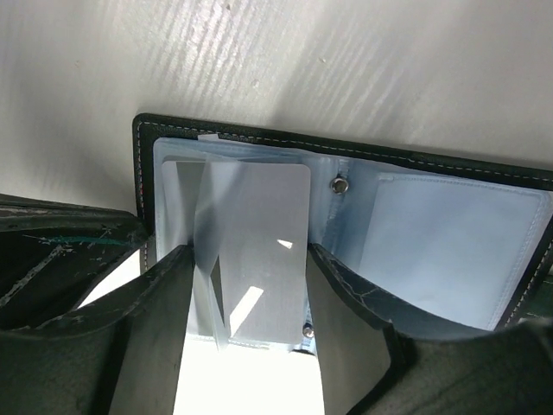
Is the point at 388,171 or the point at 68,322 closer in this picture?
the point at 68,322

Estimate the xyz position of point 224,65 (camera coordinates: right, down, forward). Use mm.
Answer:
(-18, -48, 126)

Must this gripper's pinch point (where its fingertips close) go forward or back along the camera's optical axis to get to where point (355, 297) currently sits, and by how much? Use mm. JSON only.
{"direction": "back", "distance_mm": 58}

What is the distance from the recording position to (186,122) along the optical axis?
0.133 metres

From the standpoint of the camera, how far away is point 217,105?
0.132m

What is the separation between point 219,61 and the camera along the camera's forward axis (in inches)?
4.95

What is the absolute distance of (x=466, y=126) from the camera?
0.415 ft

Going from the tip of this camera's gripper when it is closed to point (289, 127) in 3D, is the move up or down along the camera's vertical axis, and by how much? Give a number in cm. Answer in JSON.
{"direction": "up", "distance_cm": 4.6}

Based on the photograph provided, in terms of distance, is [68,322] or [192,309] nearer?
[68,322]

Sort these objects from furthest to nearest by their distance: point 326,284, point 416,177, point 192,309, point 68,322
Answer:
point 192,309 > point 416,177 > point 326,284 > point 68,322

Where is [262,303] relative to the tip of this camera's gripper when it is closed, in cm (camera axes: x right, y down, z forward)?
(0.5, 2.2, 0.6)

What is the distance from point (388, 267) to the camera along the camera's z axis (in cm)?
14.3

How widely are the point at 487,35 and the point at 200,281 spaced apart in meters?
0.131

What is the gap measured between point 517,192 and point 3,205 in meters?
0.166

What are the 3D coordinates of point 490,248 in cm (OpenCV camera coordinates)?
(7.4, 1.4, 13.5)

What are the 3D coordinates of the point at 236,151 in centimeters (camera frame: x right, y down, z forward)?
(-1.4, -2.0, 13.1)

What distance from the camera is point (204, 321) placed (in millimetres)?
162

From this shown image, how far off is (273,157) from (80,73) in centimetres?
7.8

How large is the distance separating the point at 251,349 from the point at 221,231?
0.074 meters

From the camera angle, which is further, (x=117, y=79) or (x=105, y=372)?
(x=117, y=79)

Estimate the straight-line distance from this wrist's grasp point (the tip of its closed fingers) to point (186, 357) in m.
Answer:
0.083

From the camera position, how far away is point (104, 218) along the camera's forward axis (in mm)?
134

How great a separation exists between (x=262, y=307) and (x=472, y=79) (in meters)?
0.111

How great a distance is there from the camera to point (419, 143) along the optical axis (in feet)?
0.428

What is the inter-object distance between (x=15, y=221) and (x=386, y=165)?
12.0 cm

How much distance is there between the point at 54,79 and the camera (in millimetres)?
135

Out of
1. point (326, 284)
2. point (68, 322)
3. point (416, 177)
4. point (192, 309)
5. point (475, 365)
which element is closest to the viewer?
point (475, 365)
